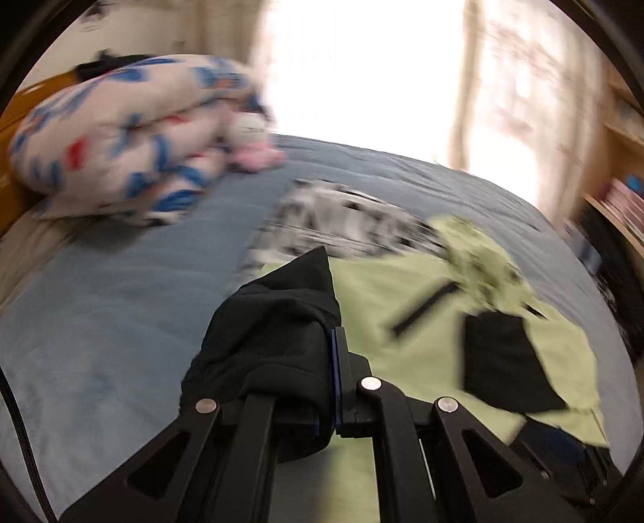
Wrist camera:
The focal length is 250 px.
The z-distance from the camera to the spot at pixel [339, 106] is 92.1 centimetres.
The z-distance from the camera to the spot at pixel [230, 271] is 36.2 centimetres.
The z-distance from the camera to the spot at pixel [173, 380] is 22.0 centimetres.
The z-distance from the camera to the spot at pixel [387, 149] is 101.5 centimetres.
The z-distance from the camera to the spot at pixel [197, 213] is 48.2 centimetres.
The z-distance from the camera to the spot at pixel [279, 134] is 101.3 centimetres.
